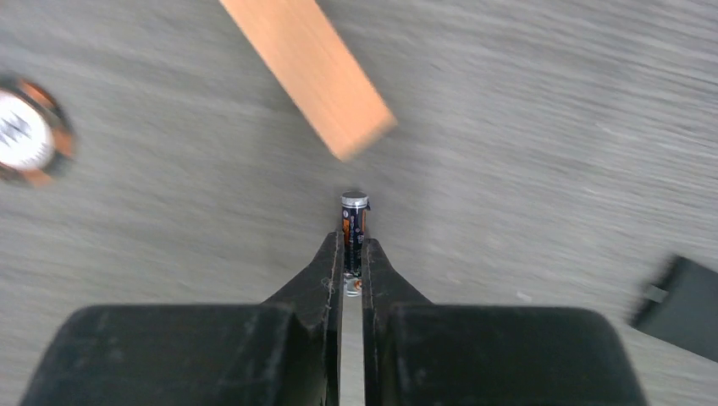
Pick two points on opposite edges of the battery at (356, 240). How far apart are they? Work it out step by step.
Physical size ~ 3.3 cm
Edges: (355, 191), (357, 277)
Size in the image = sqrt((357 - 355)**2 + (277 - 191)**2) = 86 px
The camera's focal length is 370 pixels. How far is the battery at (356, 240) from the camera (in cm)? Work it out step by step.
Distance from the camera = focal length * physical size / size in the image = 370 * 3.3 / 86 = 14.2 cm
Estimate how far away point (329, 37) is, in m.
0.121
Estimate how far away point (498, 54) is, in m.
0.137
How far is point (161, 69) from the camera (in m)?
0.133
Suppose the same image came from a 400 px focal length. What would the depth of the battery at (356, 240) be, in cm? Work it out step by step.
Distance from the camera = focal length * physical size / size in the image = 400 * 3.3 / 86 = 15.3 cm
